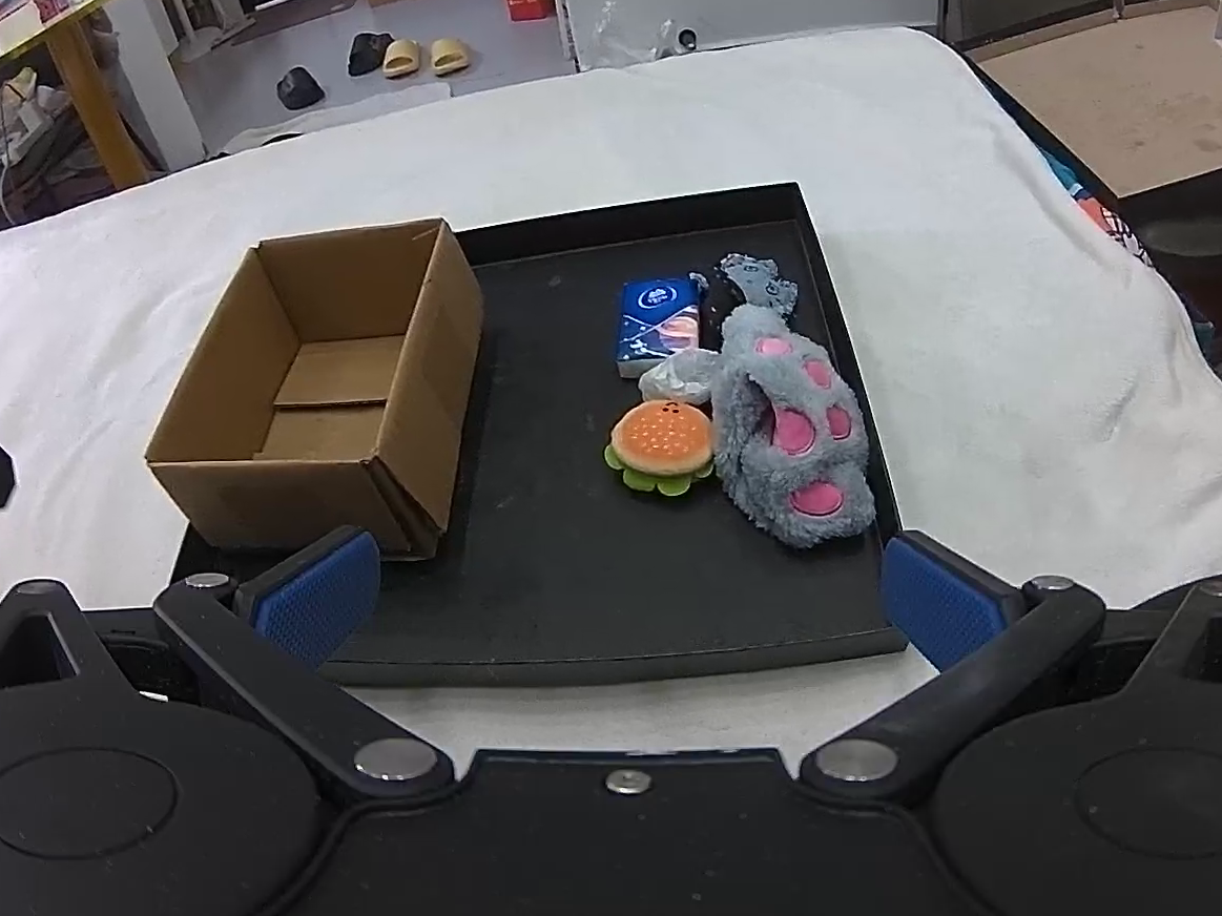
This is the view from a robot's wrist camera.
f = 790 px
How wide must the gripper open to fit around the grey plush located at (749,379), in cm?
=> Around 8.1 cm, I'd say.
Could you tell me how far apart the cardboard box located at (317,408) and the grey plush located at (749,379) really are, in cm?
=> Around 29.4 cm, point to point.
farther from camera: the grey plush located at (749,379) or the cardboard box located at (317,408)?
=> The cardboard box, it's more distant.
